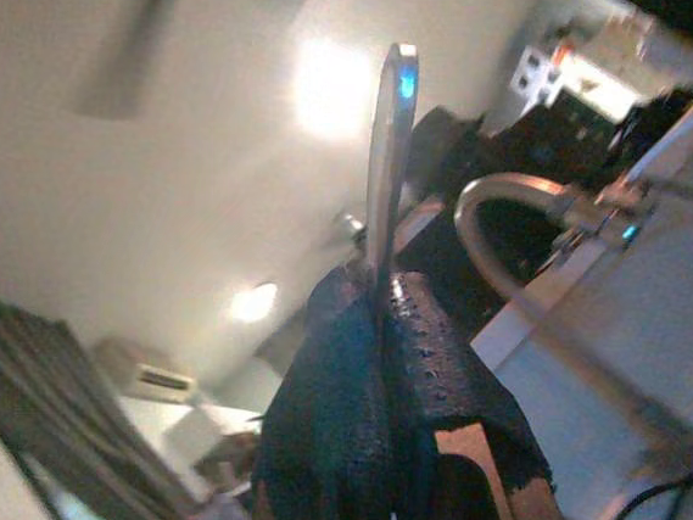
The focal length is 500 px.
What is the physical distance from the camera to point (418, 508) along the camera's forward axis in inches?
2.47

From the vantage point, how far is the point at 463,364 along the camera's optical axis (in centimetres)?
6.9

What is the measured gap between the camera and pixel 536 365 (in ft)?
1.74

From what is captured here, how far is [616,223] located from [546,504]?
0.31 metres

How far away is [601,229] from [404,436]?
0.31 m

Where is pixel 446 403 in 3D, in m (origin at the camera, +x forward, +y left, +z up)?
(0.063, -0.013, -0.018)

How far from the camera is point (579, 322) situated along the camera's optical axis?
544mm

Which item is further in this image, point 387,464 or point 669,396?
point 669,396

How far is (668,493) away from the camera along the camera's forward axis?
46.9 centimetres

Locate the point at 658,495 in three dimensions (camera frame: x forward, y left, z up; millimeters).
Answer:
(471, -293, -221)

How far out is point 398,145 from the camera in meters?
0.08

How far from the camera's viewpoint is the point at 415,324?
0.08 meters

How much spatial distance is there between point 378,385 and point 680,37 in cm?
60.6

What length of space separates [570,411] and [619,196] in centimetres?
27.8

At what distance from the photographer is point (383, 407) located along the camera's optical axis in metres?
0.07

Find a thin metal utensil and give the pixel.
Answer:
[391, 151]

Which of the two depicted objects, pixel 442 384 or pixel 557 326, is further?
pixel 557 326

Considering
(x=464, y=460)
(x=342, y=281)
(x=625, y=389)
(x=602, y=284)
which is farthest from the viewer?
(x=602, y=284)
